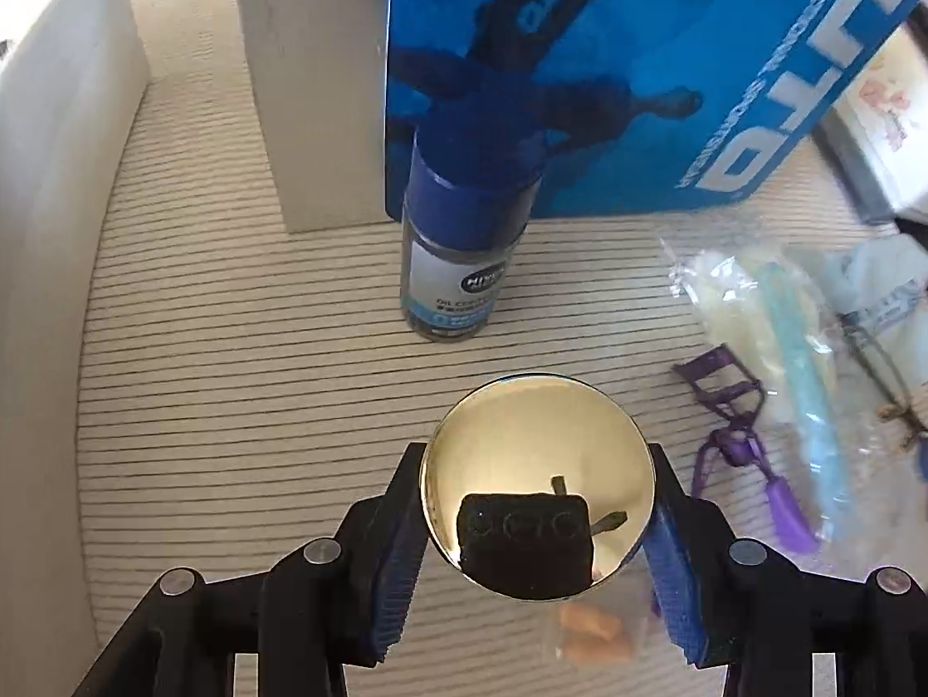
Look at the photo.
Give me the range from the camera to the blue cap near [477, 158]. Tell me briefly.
11.9 cm, roughly.
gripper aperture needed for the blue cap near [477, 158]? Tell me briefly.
Best guess: 3.2 cm.
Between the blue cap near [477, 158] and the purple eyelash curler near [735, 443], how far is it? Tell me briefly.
Best guess: 14.4 cm.
